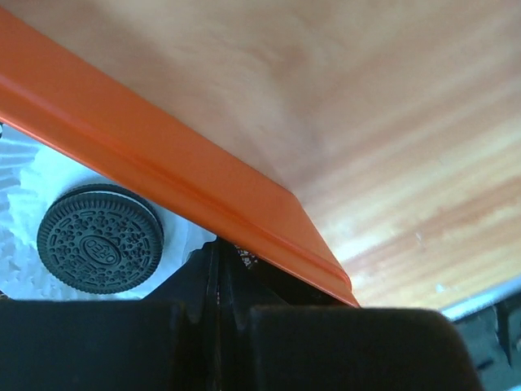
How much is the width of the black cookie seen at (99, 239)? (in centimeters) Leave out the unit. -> 4.5
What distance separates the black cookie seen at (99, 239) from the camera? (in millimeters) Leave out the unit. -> 129
